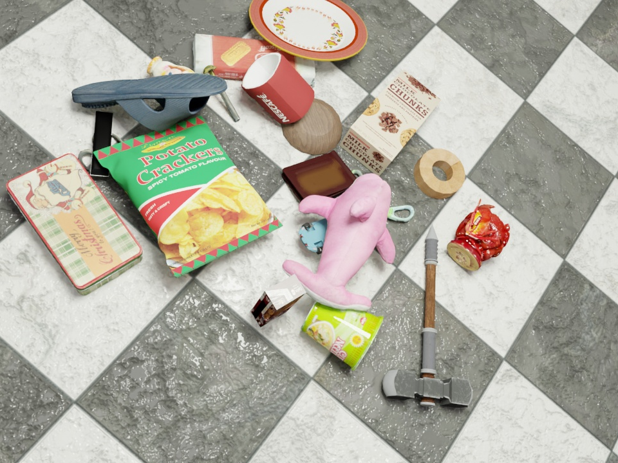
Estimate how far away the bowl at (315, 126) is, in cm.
108.4
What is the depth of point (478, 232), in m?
1.010
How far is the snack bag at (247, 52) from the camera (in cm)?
108.9
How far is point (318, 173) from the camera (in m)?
1.038
